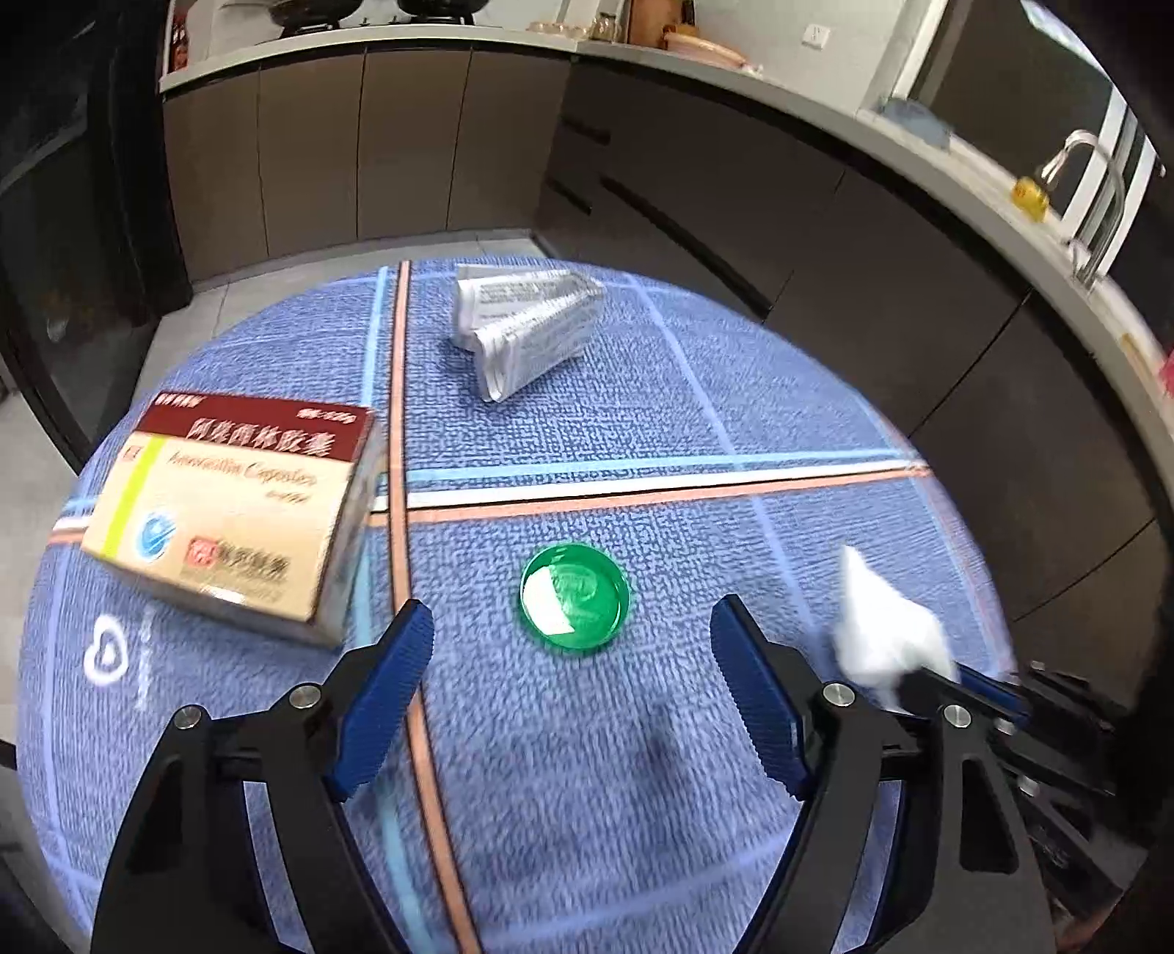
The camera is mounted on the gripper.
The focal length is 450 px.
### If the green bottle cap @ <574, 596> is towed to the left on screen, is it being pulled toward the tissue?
no

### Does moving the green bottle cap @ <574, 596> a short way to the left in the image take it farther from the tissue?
yes

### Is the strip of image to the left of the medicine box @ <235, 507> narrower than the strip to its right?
yes

